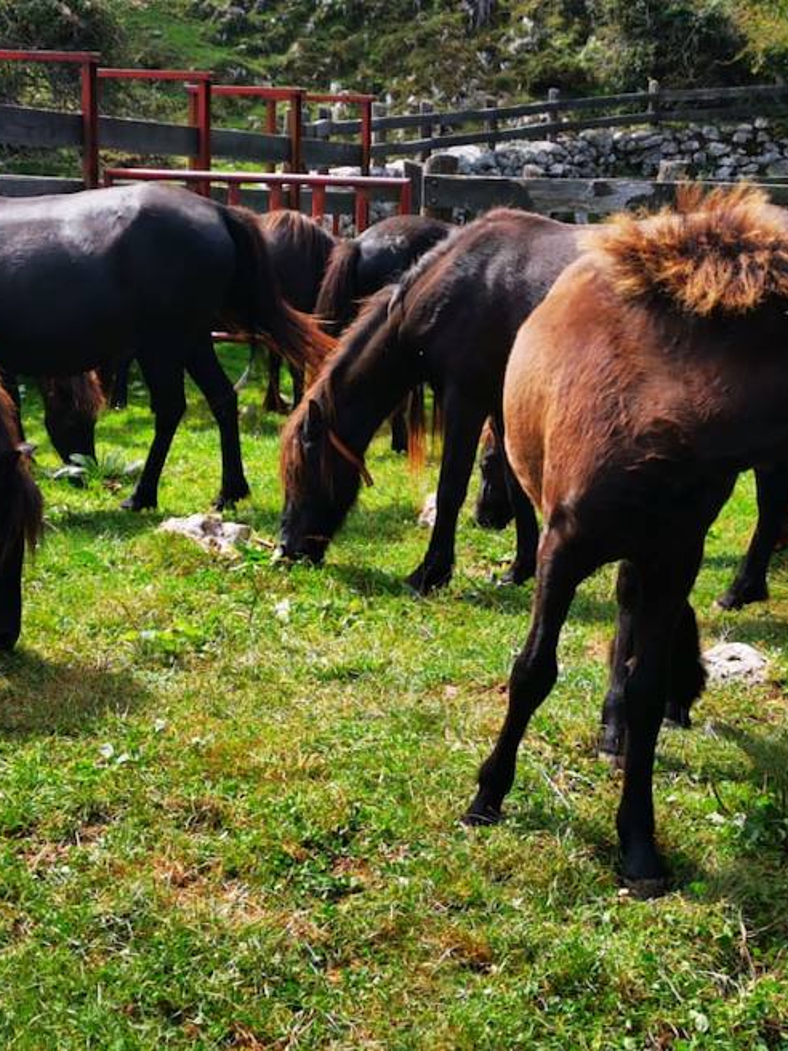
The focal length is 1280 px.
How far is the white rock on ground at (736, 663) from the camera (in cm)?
559.4
